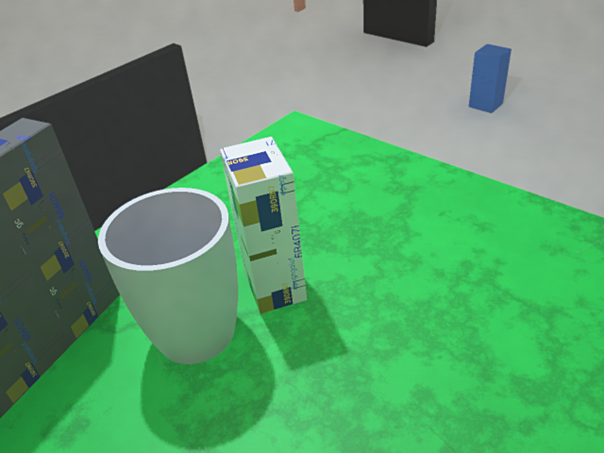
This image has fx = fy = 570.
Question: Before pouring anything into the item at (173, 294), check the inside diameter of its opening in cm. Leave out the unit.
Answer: 7.0

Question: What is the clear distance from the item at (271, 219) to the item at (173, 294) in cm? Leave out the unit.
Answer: 0.8

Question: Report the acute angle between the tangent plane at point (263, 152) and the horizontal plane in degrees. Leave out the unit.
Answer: 0

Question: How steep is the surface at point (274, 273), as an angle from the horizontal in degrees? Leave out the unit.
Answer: 90

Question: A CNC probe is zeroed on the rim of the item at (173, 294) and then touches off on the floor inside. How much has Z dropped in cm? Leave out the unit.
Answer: 9.7

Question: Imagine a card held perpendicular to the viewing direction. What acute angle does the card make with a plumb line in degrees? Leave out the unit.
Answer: 39

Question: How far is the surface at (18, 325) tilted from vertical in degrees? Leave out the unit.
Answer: 0

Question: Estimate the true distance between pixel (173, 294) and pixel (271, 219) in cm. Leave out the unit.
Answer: 8.0

